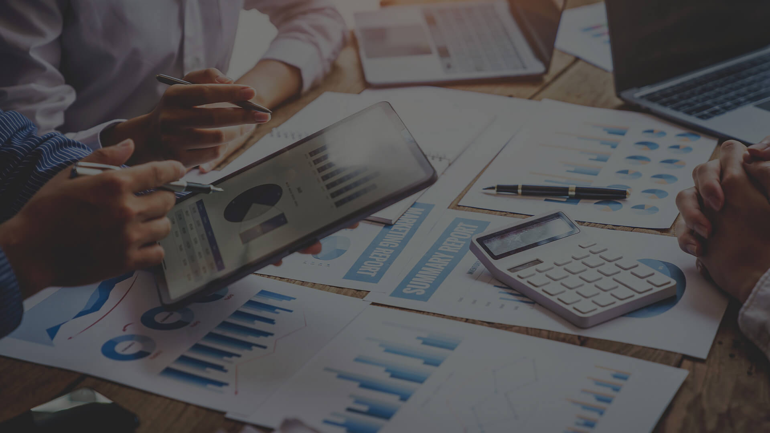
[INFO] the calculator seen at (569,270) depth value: 59.8 cm.
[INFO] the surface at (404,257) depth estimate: 66.0 cm.
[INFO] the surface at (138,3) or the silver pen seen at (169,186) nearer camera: The silver pen seen at (169,186).
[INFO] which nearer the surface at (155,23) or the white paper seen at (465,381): The white paper seen at (465,381).
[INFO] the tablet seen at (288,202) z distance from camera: 60.2 cm.
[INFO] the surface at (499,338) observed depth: 56.4 cm.
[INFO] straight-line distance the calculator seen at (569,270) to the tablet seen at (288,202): 22.6 cm.
